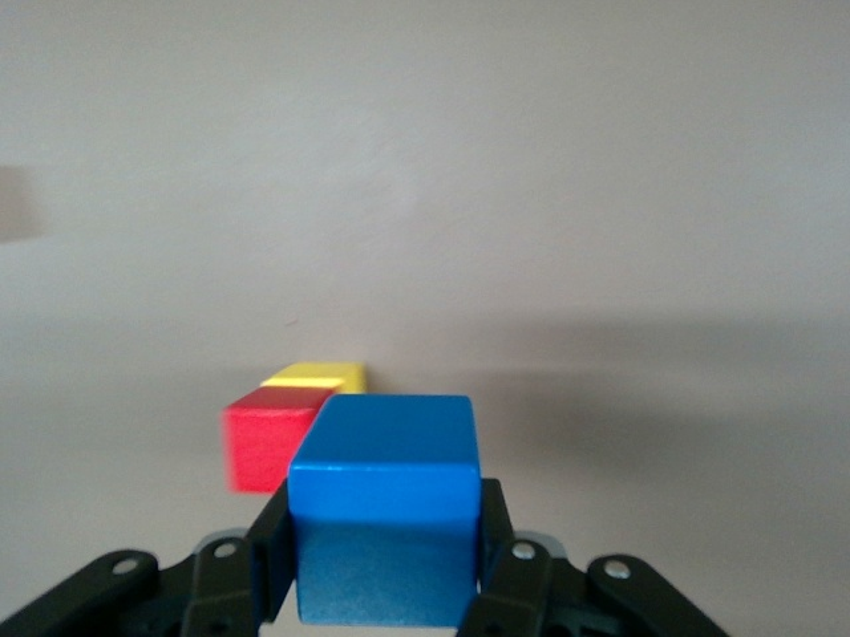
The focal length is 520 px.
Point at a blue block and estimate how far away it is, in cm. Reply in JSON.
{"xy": [387, 526], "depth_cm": 13.2}
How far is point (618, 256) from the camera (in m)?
0.320
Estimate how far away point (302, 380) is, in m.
0.317
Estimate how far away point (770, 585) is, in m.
0.338
